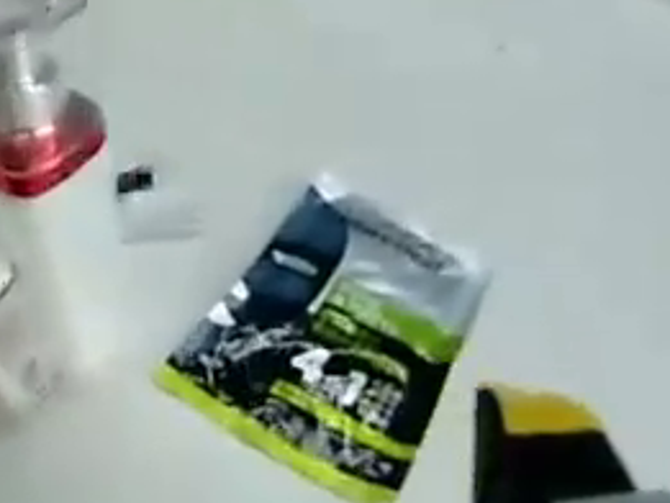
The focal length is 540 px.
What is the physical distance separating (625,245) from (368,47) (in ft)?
0.895

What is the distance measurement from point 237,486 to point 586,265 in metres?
0.243

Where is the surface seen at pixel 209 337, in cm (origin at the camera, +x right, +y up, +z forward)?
(-5.6, -4.0, 24.3)

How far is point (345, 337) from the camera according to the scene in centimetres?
25.5

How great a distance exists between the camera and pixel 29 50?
10.9 cm

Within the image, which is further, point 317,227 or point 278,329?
point 317,227

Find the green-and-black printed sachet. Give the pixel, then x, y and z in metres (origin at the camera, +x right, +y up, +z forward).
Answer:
[329,342], at (-0.001, -0.042, 0.251)

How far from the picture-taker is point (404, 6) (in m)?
0.526

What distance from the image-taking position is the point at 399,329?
0.868 ft

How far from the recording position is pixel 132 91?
1.166 feet

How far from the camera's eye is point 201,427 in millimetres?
215

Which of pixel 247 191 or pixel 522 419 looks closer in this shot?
pixel 522 419

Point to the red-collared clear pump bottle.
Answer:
(21, 157)

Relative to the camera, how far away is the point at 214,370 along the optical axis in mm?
232

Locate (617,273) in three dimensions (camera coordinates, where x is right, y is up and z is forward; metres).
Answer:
(0.189, -0.022, 0.321)

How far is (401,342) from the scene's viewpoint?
0.853ft

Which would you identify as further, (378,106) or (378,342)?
(378,106)

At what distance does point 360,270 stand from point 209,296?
0.079 metres

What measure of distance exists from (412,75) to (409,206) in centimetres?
15.7
